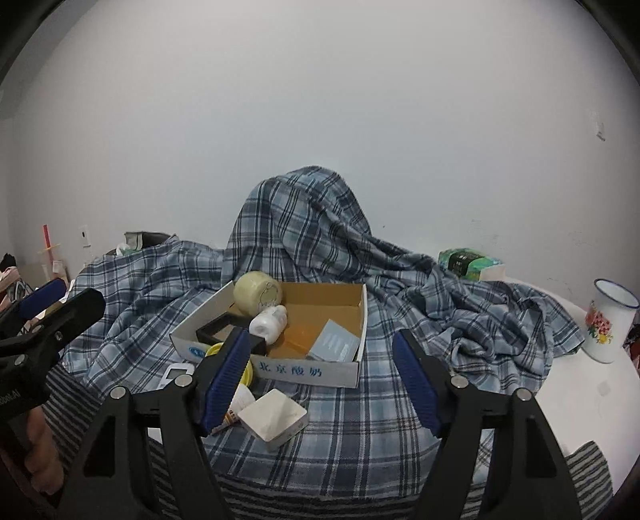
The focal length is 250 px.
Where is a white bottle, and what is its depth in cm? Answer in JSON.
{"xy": [269, 323], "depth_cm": 29.6}
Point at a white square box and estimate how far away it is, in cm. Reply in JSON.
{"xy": [274, 414], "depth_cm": 18.6}
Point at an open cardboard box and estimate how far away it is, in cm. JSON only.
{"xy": [312, 372], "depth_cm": 23.5}
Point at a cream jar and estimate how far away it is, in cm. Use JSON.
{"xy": [258, 298], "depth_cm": 34.8}
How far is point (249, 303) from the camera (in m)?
0.343
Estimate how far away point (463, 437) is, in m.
0.046
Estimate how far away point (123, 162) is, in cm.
55.9
